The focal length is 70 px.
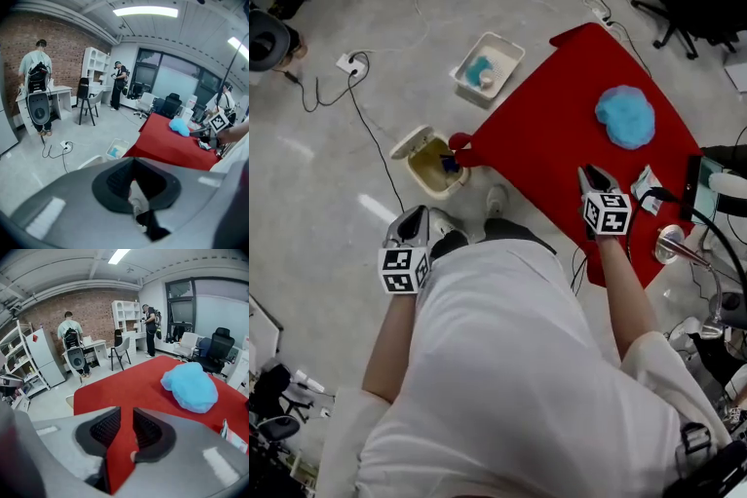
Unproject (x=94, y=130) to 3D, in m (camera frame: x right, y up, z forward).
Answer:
(-0.641, -0.121, 1.539)

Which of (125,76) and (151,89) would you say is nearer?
(125,76)

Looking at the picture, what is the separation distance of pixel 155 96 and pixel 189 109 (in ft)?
4.468

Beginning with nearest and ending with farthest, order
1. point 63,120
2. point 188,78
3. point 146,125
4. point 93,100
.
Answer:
point 146,125, point 93,100, point 63,120, point 188,78

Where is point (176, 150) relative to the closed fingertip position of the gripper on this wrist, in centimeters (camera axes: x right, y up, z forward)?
(26.6, -9.9, 22.7)

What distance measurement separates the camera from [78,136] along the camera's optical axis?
1.288 metres

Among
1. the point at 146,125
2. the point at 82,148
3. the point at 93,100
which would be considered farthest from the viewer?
the point at 93,100

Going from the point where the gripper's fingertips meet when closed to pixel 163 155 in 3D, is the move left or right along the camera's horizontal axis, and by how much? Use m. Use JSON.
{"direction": "right", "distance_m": 0.157}

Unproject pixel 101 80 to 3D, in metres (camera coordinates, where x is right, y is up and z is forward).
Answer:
(-0.954, 1.728, 2.644)

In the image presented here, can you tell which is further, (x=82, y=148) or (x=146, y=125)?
(x=82, y=148)

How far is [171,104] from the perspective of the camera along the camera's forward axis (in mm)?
1856

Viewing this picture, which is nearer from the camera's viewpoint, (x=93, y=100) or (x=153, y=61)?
(x=93, y=100)

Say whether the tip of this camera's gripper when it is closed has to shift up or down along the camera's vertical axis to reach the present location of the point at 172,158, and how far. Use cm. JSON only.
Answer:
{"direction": "down", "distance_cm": 11.7}

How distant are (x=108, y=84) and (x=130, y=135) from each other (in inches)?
96.81

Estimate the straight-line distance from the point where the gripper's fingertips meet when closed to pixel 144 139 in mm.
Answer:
287

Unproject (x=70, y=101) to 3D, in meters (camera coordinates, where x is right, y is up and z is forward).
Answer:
(-1.355, 0.555, 1.585)

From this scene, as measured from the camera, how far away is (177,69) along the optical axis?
74.73 inches

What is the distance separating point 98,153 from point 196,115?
11.959 ft

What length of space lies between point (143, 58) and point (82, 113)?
3.013 metres

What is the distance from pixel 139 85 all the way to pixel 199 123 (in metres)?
3.075

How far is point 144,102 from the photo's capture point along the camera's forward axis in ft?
8.306

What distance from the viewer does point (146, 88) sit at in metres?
2.747

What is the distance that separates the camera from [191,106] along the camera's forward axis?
179.1 cm

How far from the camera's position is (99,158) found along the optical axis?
43.9 cm

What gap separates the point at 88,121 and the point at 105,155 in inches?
41.06

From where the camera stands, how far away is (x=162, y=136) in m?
0.432

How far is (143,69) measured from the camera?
8.104 ft
